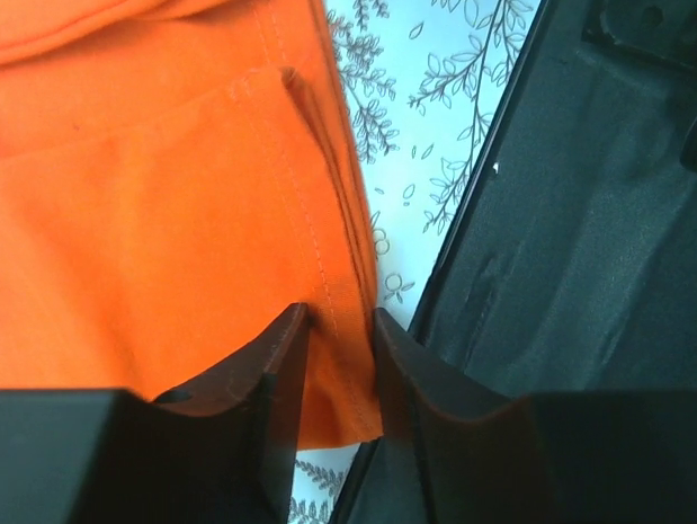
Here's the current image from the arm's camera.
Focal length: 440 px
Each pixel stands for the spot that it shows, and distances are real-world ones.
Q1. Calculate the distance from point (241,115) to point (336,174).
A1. 35 mm

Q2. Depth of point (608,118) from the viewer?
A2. 141 mm

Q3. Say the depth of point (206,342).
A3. 154 mm

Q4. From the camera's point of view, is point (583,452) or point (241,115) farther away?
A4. point (241,115)

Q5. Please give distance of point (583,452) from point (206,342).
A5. 141 mm

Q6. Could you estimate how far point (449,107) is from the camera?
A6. 142 mm

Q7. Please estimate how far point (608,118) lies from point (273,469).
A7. 142 mm

